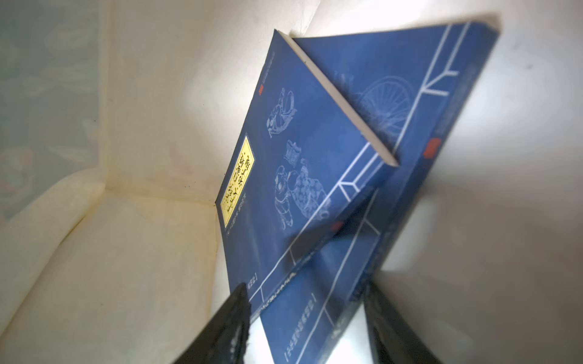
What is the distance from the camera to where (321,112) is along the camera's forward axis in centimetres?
10.3

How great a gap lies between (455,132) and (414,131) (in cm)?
1.4

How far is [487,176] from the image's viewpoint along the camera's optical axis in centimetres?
6.6

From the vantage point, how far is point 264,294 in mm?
126

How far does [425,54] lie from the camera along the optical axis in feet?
0.241

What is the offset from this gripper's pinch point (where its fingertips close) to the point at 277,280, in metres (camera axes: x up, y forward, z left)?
(-0.003, 0.020, 0.013)

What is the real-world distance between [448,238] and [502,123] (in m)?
0.039

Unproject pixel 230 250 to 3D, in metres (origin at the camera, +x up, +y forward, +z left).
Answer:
(-0.062, 0.185, 0.063)

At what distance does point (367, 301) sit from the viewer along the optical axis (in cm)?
8.9

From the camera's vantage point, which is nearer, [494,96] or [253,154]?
[494,96]

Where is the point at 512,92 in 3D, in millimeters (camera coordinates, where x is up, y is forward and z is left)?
(24, 62, -65)

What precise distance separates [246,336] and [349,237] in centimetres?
6.4

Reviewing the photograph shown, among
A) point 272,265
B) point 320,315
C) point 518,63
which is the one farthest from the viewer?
point 272,265

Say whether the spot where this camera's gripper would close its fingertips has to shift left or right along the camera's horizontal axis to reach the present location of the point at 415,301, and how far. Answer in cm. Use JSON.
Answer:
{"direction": "right", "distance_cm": 4.3}

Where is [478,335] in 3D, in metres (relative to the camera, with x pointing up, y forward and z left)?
(-0.045, 0.062, -0.054)

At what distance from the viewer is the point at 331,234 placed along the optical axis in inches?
3.61

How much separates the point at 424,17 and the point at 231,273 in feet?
0.657

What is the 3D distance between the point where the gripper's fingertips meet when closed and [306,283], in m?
0.017

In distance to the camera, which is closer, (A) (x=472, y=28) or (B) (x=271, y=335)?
(A) (x=472, y=28)

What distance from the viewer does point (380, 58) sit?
0.089m

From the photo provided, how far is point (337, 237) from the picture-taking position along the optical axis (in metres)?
0.098

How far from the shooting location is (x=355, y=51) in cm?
10.2

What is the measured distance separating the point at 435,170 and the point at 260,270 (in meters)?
0.112

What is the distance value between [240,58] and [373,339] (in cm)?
19.7

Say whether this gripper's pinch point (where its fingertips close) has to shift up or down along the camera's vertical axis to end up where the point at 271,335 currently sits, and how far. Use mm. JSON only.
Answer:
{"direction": "down", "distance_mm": 45}

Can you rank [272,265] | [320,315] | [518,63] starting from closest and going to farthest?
[518,63] → [320,315] → [272,265]

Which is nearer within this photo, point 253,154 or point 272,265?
point 272,265
